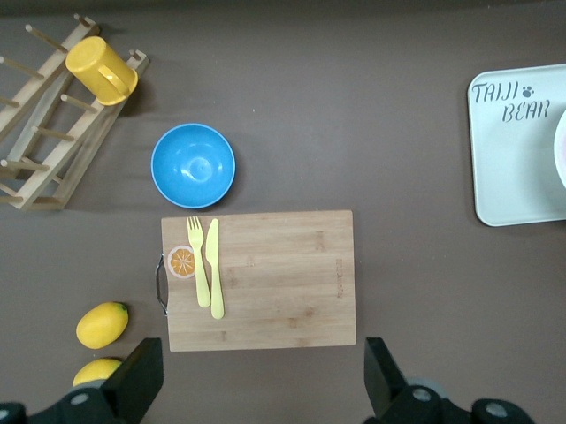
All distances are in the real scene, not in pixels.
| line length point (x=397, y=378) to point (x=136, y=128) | 60.2 cm. |
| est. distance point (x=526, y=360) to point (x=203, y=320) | 58.4 cm. |
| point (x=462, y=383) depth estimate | 61.6 cm. |
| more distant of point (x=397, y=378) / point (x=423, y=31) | Point (x=423, y=31). |
